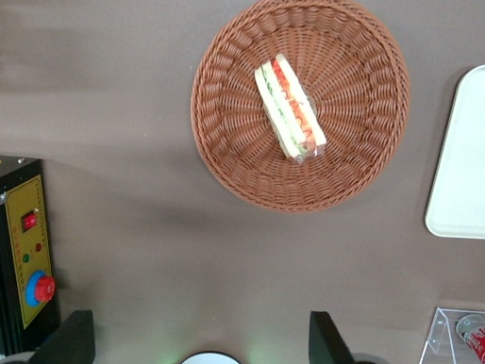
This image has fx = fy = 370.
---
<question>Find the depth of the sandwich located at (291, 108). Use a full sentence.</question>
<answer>The z-distance from the camera to the sandwich located at (291, 108) is 0.462m.</answer>
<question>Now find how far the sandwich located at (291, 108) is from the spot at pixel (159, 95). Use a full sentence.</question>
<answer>In the real scene, the spot at pixel (159, 95) and the sandwich located at (291, 108) are separated by 0.210m, point to point.</answer>
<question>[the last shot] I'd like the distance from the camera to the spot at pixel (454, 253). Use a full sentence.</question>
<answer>The scene depth at the spot at pixel (454, 253) is 0.621m.</answer>
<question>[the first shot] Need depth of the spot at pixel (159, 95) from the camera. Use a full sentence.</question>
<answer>The camera is separated from the spot at pixel (159, 95) by 0.553m.</answer>
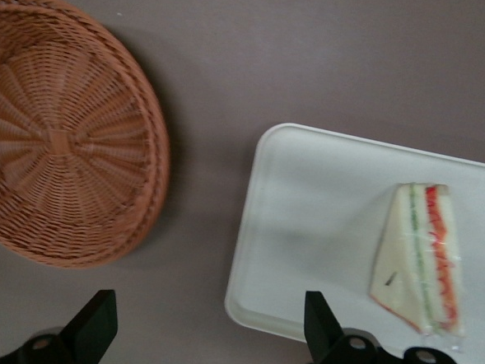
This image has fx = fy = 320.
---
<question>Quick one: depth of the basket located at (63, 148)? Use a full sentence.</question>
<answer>Seen from the camera, the basket located at (63, 148) lies at a depth of 0.380m.</answer>
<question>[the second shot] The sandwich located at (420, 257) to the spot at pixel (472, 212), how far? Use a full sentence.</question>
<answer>The real-world distance between the sandwich located at (420, 257) and the spot at pixel (472, 212) is approximately 0.099m.</answer>
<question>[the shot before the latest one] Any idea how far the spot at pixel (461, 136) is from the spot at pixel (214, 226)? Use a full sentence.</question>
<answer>Taking depth into account, the spot at pixel (461, 136) and the spot at pixel (214, 226) are 0.407m apart.</answer>
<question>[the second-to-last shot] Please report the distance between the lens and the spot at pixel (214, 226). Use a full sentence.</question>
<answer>The picture puts the spot at pixel (214, 226) at a depth of 0.616m.</answer>
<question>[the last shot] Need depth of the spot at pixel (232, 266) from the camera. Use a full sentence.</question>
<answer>The camera sees the spot at pixel (232, 266) at a depth of 0.397m.</answer>
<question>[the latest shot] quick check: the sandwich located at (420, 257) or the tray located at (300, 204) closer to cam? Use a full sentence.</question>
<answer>Comparing the sandwich located at (420, 257) and the tray located at (300, 204), the smaller distance from the camera belongs to the sandwich.</answer>
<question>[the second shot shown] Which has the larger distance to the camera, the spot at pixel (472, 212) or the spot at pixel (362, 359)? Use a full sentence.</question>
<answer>Between the spot at pixel (472, 212) and the spot at pixel (362, 359), the object deeper in the scene is the spot at pixel (472, 212).</answer>
